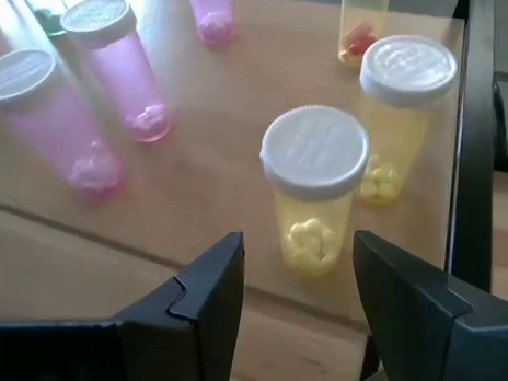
Of the two candidates, the white-capped yellow bottle at pixel 315,139 and the pink bottle at pixel 19,83, the one nearest the TCP is the white-capped yellow bottle.
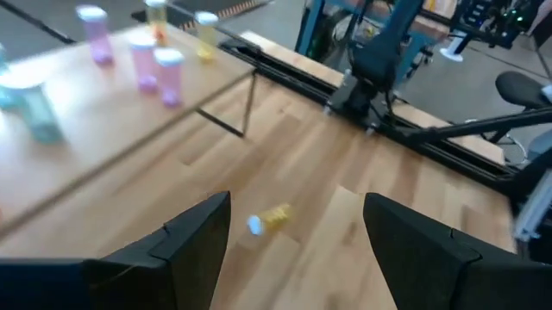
Of the two candidates, the bottle at pixel 92,15 and the white cap at pixel 169,57, the one nearest the TCP is the white cap.
